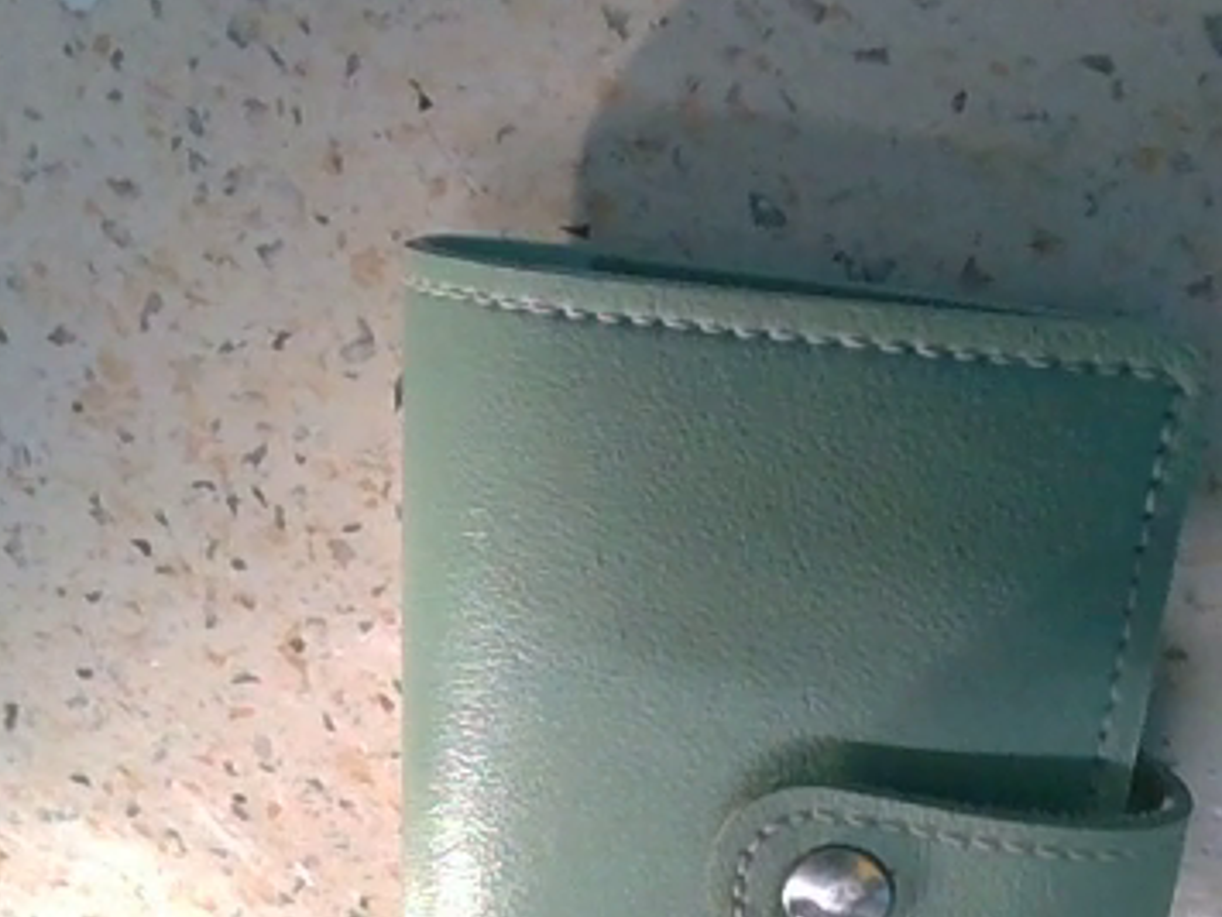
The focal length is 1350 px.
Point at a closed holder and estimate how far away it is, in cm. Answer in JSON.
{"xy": [774, 637], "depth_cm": 12.1}
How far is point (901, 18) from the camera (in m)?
0.124
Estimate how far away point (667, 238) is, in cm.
13.6
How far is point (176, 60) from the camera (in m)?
0.145
